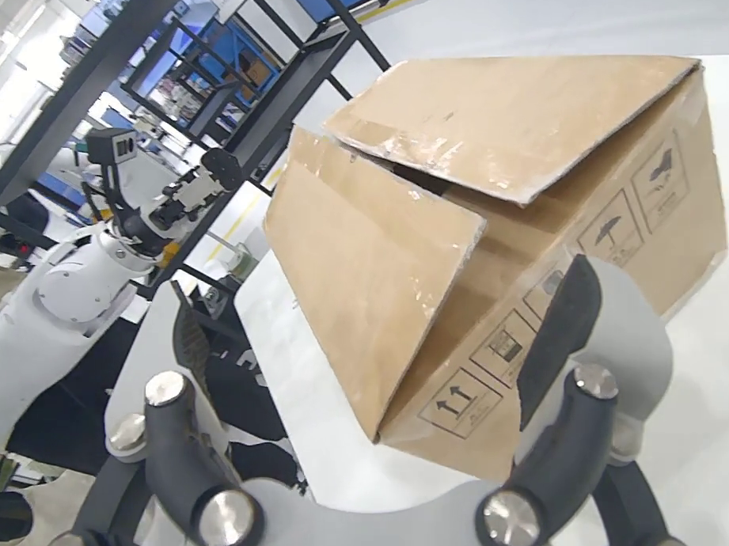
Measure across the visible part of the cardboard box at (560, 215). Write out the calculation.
True span ≈ 25.2 cm
Edge pixels: (318, 339), (711, 139)
Span in pixels = √((711 - 318)² + (339 - 139)²) = 441 px
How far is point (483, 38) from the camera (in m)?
2.096
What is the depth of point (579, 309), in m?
0.087
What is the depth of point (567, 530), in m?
0.249
